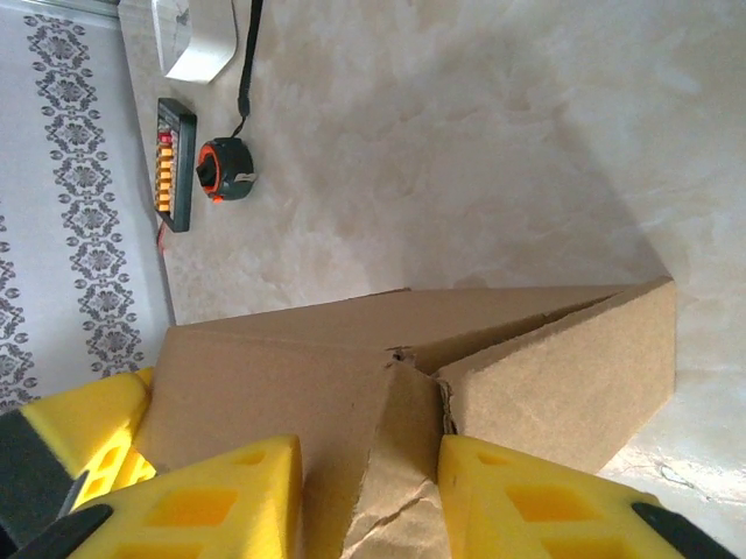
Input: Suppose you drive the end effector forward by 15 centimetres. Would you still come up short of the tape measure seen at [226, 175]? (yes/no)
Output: yes
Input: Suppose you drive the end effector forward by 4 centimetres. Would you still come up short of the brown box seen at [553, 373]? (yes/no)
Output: no
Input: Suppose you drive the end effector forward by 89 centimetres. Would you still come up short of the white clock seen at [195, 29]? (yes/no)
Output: no
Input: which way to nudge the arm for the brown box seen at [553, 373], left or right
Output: right
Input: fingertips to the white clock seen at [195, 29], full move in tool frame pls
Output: 14.9 centimetres left, 9.9 centimetres up, 36.9 centimetres forward
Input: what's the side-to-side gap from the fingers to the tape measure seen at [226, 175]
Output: 12.8 centimetres left
